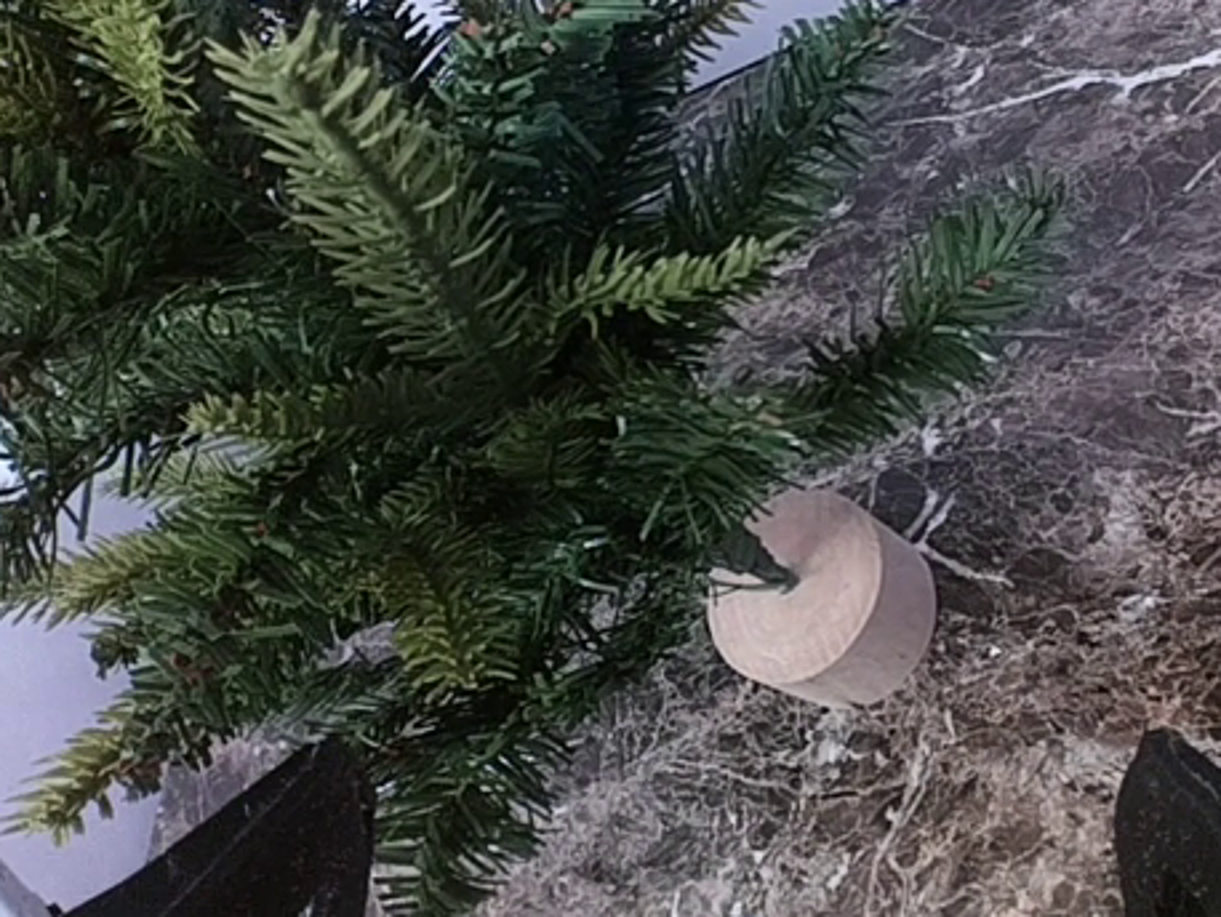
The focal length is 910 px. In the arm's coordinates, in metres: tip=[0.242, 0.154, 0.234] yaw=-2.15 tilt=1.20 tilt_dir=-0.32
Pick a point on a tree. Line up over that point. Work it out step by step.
Tree: pixel (294, 265)
Going straight down, the gripper lands at: (1145, 873)
Offset right in the image ≈ -0.069 m
Offset up in the image ≈ 0.090 m
Image right, in the arm's axes = (cos(yaw), sin(yaw)) = (cos(-2.15), sin(-2.15)) = (-0.547, -0.837)
Image up, in the arm's axes = (-sin(yaw), cos(yaw)) = (0.837, -0.547)
Move = offset right × image right + offset up × image up = -0.069 × (-0.547, -0.837) + 0.090 × (0.837, -0.547) = (0.113, 0.009) m
New position = tip + move = (0.242, 0.154) + (0.113, 0.009) = (0.355, 0.163) m
Length of the move = √(0.113² + 0.009²) = 0.113 m
Lined up before moving (within 0.02 m)? 0.113 ≥ 0.02, so no
